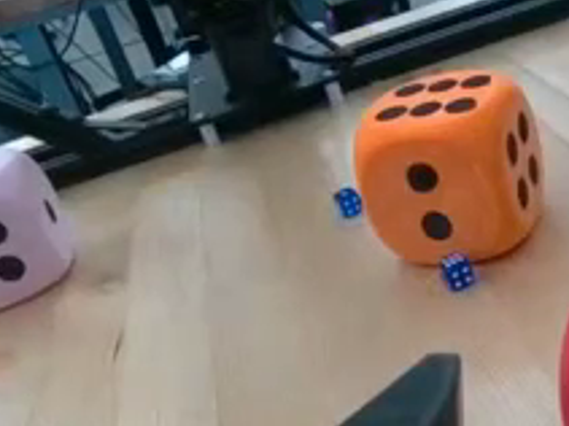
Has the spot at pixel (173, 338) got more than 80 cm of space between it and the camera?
No

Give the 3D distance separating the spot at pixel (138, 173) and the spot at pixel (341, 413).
41 cm

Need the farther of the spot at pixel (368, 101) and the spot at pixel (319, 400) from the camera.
The spot at pixel (368, 101)

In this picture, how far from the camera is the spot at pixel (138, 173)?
75 cm

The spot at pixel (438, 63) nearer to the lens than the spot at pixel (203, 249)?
No

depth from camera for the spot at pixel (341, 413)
38 cm

